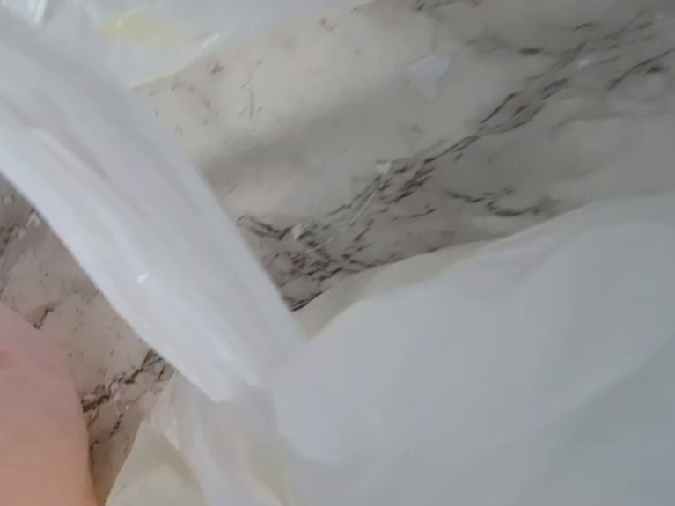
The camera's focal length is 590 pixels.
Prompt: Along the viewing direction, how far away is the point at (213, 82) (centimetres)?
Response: 25.3

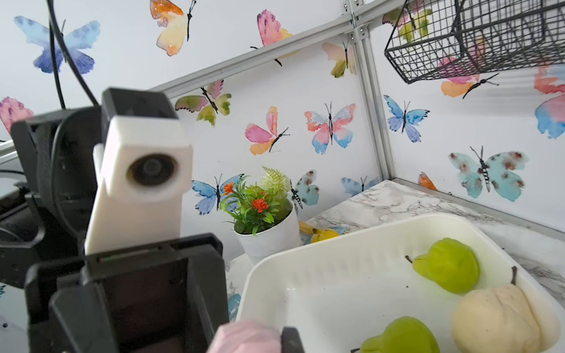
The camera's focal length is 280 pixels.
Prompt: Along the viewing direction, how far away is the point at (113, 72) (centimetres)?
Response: 58.6

